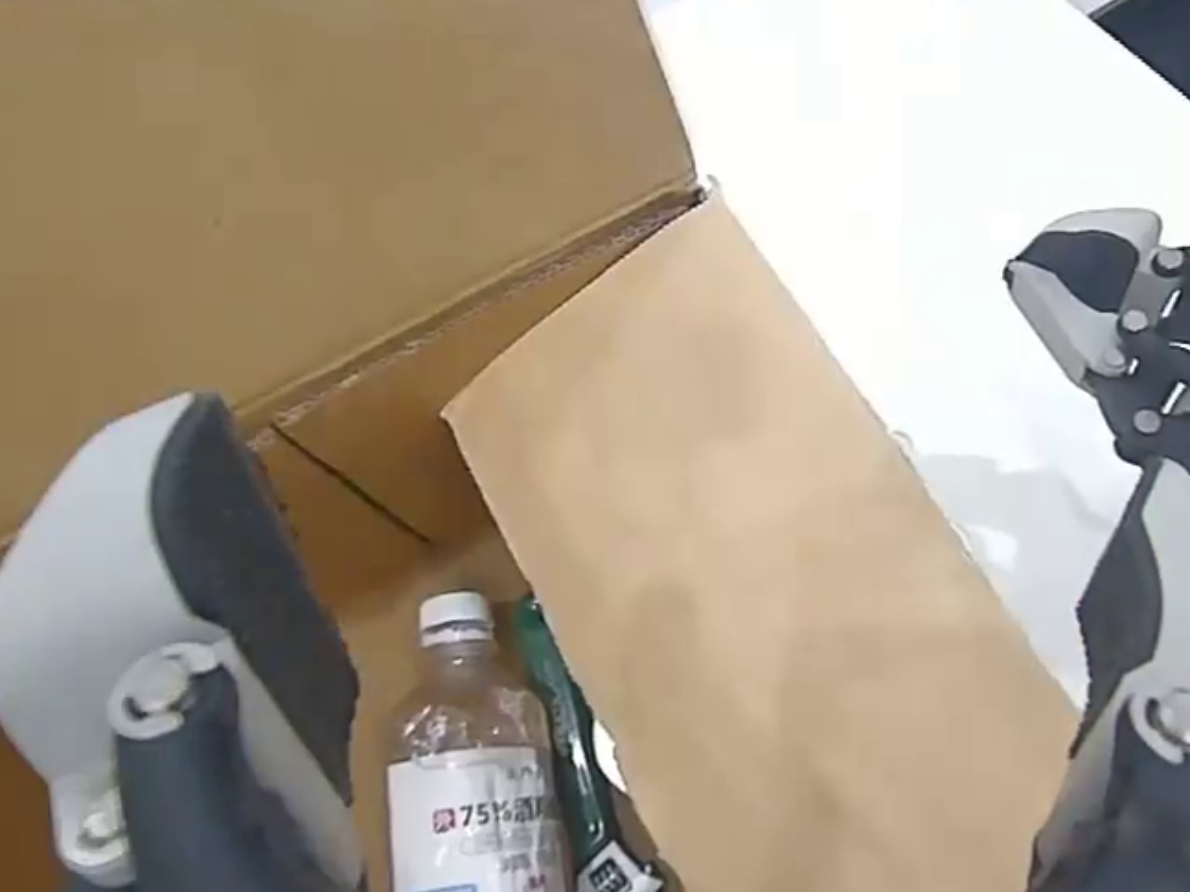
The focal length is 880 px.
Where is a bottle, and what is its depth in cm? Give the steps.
Pixel: (475, 832)
Endpoints: (388, 787), (549, 778)
Span in pixels = √((549 - 388)² + (787 - 778)²) = 161 px
Actual span ≈ 6.0 cm
Depth = focal length × actual span / span in pixels = 880 × 6.0 / 161 = 32.8 cm
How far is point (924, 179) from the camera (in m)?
0.471
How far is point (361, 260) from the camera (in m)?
0.259
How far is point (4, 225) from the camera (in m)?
0.210
